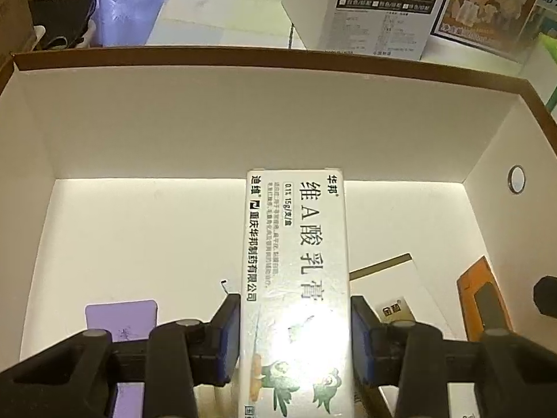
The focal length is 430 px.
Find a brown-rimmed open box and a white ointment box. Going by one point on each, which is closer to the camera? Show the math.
Brown-rimmed open box: at (252, 122), depth: about 27.5 cm
White ointment box: at (296, 249), depth: about 15.0 cm
Compare the depths: 15.0 < 27.5
Closer: white ointment box
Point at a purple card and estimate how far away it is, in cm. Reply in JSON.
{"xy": [120, 321], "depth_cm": 23.9}
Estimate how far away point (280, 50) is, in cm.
23.8
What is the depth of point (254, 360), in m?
0.13
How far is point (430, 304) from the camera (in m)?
0.24
